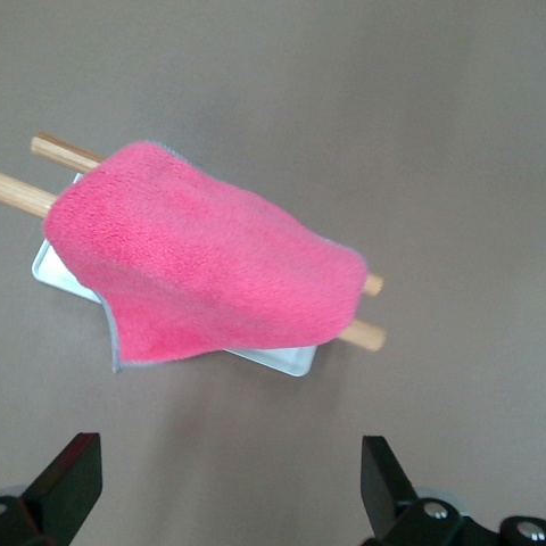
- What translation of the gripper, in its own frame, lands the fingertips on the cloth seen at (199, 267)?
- 2.3 cm to the left, 6.1 cm up, 7.9 cm forward
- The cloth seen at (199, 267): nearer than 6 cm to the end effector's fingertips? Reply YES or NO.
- NO
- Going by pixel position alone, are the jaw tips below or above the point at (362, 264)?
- below
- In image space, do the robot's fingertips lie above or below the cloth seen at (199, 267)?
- below
